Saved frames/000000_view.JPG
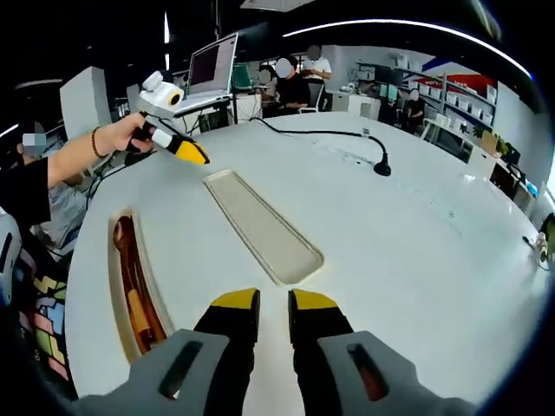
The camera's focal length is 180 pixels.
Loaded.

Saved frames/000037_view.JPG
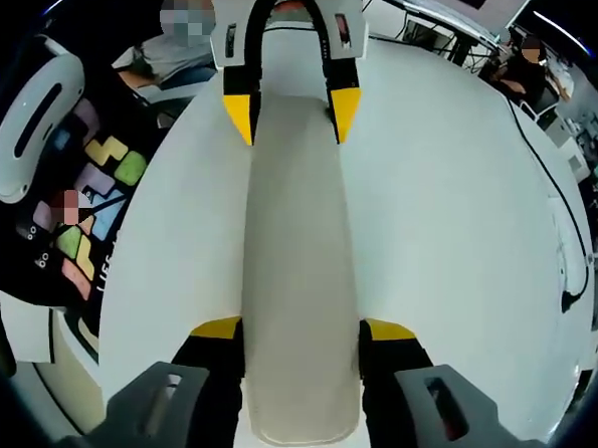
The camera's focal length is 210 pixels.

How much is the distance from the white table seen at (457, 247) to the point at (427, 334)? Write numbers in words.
seven centimetres
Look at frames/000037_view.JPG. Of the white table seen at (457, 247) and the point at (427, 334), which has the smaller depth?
the point at (427, 334)
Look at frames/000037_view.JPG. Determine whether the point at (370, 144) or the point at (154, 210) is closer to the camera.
the point at (154, 210)
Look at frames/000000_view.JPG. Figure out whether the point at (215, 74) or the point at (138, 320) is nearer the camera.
the point at (138, 320)
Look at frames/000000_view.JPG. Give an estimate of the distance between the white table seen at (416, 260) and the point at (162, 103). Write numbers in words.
forty-one centimetres
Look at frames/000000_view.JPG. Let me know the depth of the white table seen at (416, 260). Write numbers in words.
sixteen centimetres
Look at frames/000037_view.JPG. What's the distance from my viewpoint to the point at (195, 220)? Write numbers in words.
fourteen centimetres
